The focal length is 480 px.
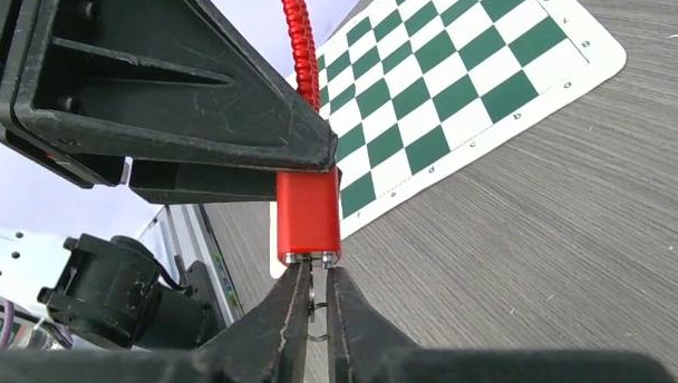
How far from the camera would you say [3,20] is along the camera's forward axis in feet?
0.428

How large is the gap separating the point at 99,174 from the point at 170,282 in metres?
0.315

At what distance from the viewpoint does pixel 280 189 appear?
14.0cm

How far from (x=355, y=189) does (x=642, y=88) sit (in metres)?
0.229

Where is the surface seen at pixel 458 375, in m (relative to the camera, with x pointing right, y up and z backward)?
(0.008, -0.013, -0.033)

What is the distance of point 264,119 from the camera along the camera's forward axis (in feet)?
0.446

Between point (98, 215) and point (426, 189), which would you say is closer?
point (426, 189)

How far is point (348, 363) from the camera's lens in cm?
7.3

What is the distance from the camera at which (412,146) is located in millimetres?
418

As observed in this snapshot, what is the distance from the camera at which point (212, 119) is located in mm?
136

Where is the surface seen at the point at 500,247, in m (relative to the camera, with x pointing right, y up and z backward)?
(0.103, -0.036, -0.309)

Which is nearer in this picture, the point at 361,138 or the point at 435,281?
the point at 435,281

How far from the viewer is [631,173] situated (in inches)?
10.96

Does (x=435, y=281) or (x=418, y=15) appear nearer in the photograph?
(x=435, y=281)

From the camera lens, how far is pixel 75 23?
13.5 cm

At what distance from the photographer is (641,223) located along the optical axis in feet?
0.851

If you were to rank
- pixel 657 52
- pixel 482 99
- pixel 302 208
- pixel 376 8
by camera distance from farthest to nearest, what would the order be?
1. pixel 376 8
2. pixel 482 99
3. pixel 657 52
4. pixel 302 208

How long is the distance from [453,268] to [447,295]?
0.75 inches

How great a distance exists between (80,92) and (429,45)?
0.398 m

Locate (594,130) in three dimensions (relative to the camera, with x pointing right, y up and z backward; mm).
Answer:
(161, 38, -309)

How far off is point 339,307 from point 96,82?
0.317 ft

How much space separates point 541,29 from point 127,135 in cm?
35.8

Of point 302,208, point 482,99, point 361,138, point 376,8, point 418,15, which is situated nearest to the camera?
point 302,208
